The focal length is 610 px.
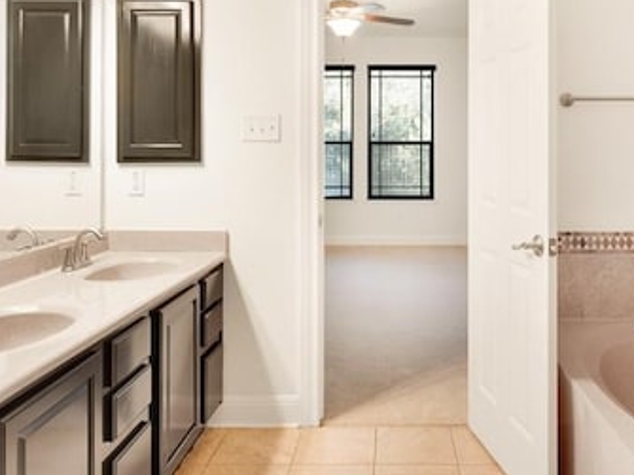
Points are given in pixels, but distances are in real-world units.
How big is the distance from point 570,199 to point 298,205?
125 cm

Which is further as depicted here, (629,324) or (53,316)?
(629,324)

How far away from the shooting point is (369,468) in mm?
2551

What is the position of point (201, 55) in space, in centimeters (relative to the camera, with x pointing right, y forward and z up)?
(-53, 287, 85)

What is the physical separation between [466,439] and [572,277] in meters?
0.86

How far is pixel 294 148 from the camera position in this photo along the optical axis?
2859 mm

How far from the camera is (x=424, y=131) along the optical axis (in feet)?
27.3

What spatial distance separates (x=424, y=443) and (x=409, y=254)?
5.20 metres

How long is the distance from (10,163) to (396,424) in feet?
6.41

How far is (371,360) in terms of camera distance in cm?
384

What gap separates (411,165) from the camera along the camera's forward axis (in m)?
8.42

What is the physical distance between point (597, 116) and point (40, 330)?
233 centimetres

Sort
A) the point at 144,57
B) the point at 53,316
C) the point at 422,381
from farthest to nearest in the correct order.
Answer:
the point at 422,381
the point at 144,57
the point at 53,316

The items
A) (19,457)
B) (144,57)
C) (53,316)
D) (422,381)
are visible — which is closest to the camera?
(19,457)

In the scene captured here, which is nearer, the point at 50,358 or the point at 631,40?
the point at 50,358

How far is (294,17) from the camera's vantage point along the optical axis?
2788mm

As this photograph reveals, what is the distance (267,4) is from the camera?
281 cm

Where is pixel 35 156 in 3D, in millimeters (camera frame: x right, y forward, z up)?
(-1060, 2460, 319)

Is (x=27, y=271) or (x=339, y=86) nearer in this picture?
(x=27, y=271)

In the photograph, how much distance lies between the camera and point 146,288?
2178 millimetres

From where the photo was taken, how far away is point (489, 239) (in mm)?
2528

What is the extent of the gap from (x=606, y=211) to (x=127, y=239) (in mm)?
2209

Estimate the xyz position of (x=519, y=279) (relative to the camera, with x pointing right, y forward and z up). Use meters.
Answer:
(0.77, 2.27, -0.16)
